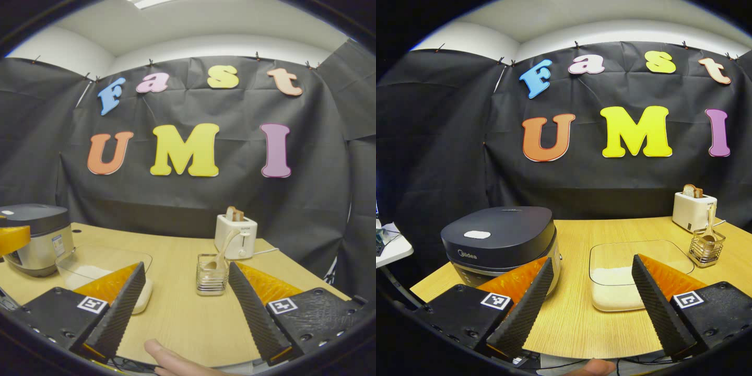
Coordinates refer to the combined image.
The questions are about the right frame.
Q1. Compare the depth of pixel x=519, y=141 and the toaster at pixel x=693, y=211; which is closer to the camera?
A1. the toaster at pixel x=693, y=211

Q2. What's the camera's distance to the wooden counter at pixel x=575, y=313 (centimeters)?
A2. about 22.2 centimeters

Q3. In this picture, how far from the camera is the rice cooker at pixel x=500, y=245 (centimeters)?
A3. about 19.6 centimeters

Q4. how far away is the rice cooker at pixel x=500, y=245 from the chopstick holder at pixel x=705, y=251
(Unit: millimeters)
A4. about 426 millimeters

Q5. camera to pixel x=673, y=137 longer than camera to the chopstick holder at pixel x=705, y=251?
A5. yes

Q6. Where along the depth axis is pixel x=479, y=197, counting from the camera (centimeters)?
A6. about 92.6 centimeters

